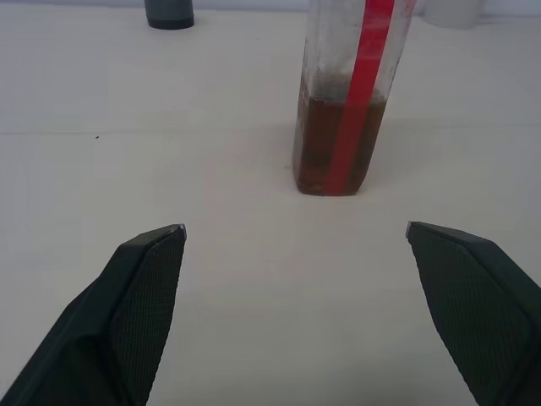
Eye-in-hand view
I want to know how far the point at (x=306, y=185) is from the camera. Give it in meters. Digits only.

0.206

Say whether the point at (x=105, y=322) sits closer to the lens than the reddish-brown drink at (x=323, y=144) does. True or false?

true

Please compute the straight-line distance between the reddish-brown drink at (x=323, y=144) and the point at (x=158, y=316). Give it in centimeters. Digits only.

13.8

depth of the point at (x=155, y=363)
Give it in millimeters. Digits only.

75

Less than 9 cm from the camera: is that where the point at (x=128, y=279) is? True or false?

true

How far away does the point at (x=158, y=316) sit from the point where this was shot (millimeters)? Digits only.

77

